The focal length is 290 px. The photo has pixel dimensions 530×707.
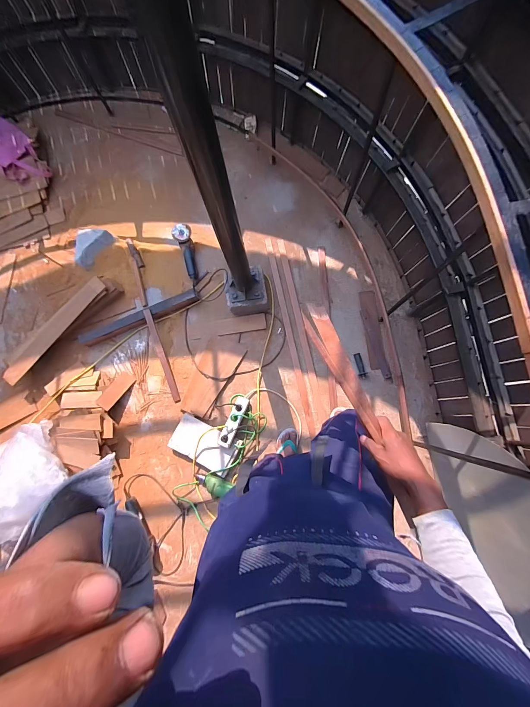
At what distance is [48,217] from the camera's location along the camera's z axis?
165.8 centimetres

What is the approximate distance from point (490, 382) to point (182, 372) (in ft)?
4.290

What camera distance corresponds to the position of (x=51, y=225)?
5.418 feet

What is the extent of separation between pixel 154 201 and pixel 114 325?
0.754 metres

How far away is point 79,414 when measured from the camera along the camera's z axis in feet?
4.409

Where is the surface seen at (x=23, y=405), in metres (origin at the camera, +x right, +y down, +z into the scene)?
(-1.210, 0.258, 1.466)

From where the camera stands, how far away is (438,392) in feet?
4.445

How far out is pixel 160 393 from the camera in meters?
1.455

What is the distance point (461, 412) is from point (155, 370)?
1386 millimetres

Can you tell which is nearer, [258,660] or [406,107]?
[258,660]

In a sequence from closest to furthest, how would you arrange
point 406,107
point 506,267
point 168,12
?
point 168,12
point 506,267
point 406,107

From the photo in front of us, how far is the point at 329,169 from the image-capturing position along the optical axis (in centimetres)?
155.7

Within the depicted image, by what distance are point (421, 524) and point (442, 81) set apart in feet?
3.301

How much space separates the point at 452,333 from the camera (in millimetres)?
1202

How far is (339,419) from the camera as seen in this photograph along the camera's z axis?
851 mm

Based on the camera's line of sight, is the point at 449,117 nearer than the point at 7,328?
Yes

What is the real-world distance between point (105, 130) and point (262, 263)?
52.09 inches

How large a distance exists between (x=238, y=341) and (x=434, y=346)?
921 millimetres

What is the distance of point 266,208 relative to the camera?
1605 millimetres

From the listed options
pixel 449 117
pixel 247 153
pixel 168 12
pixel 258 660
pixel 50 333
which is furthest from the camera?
pixel 247 153

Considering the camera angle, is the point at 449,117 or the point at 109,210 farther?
the point at 109,210

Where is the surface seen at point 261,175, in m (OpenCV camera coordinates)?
(-0.018, -0.983, 1.612)

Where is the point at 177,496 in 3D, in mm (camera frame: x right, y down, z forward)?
(-404, 659, 1353)
